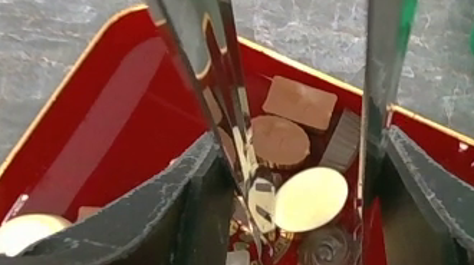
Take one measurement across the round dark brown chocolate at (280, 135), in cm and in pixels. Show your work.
True size ≈ 2.6 cm
Edges: (280, 118), (280, 168)
Apparent size = 168 - 118 = 50 px
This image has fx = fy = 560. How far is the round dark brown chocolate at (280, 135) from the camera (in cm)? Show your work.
Depth = focal length · true size / apparent size = 560 · 2.6 / 50 = 29.1 cm
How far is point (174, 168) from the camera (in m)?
0.11
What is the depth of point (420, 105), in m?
0.32
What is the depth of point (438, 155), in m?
0.30
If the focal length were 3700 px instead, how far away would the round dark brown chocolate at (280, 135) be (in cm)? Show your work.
Depth = focal length · true size / apparent size = 3700 · 2.6 / 50 = 192.4 cm
